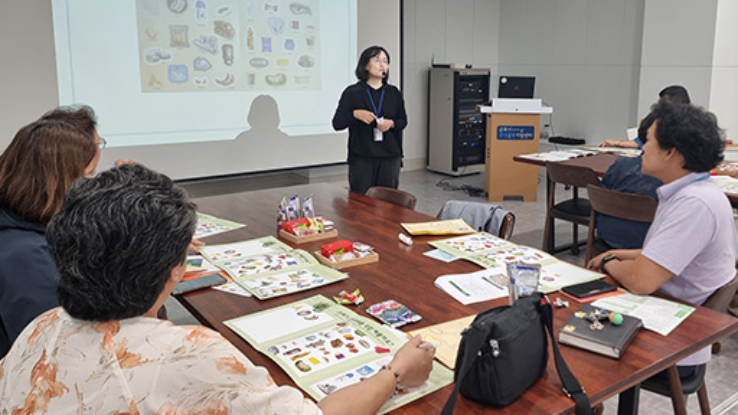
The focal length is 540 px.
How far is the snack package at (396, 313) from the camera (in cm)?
149.4
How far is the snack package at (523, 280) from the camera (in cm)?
146.3
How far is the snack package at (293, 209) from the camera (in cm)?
230.3
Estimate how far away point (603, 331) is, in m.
1.348
